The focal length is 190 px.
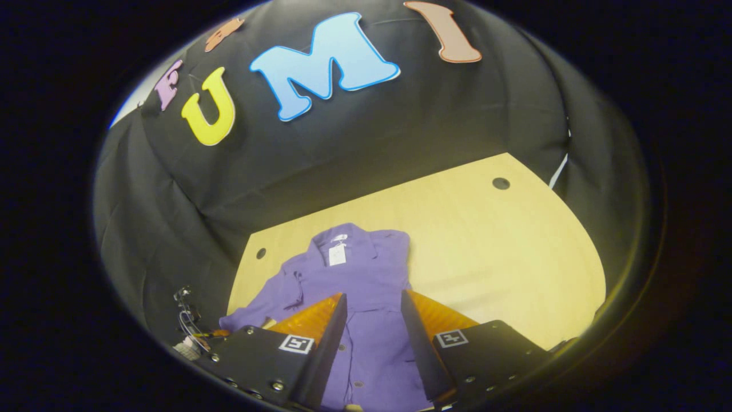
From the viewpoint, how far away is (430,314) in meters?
0.10

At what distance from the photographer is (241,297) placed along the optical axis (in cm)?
48.2

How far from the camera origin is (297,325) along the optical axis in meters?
0.09

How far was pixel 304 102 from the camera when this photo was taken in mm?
397

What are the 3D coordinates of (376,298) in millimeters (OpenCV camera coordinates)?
(20, 202, 333)

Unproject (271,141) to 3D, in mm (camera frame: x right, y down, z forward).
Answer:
(-299, -248, 483)

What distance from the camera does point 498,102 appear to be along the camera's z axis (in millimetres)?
383

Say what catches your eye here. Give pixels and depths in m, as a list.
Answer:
- purple ribbed-knit buttoned garment (366, 274): 0.388 m

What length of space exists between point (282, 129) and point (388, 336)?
645mm

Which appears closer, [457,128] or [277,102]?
[277,102]

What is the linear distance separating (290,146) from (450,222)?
0.52 meters

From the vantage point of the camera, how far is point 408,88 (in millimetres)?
379

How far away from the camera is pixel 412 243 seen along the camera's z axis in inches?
17.19

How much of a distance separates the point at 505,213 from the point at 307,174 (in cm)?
61.2

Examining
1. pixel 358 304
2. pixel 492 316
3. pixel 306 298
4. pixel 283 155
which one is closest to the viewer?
pixel 492 316

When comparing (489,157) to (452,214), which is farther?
(489,157)

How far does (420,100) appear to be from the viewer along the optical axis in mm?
409

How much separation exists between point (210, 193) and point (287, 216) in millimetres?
419
